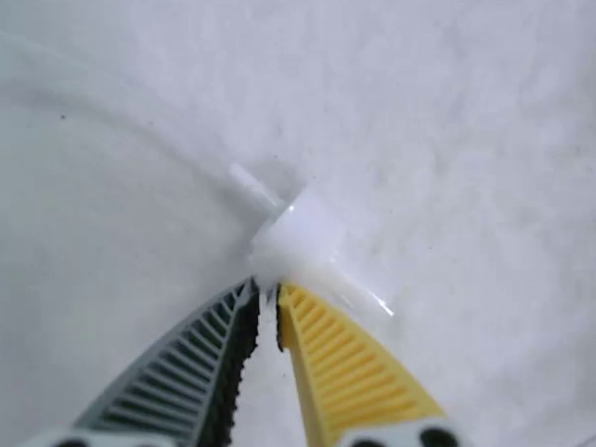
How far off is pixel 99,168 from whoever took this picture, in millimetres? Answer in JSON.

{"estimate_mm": 140}

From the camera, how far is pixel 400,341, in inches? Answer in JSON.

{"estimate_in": 5}

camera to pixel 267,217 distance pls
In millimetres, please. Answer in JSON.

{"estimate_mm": 136}

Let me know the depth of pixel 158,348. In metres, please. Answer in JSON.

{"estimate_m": 0.10}

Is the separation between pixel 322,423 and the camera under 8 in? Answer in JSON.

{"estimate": true}

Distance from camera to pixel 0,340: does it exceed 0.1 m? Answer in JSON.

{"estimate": true}

